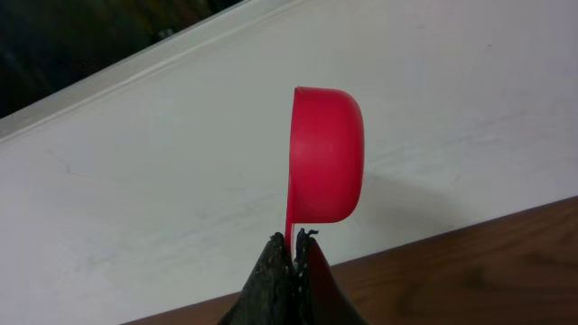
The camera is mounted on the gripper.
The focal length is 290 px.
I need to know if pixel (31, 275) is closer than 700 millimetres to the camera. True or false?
true

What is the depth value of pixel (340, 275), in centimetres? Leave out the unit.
43.2

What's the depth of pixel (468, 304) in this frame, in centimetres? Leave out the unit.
33.0

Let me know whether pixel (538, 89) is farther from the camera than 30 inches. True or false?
false

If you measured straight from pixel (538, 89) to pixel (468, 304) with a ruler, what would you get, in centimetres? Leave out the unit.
25.7

